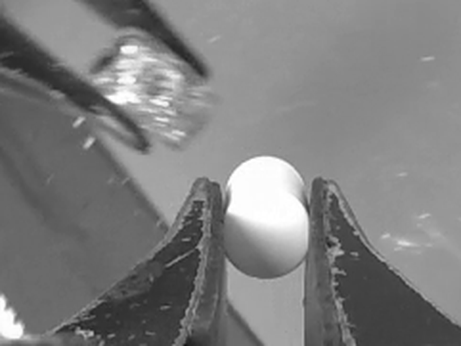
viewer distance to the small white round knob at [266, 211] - 12.5 centimeters
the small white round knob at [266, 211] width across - 1.4 centimeters
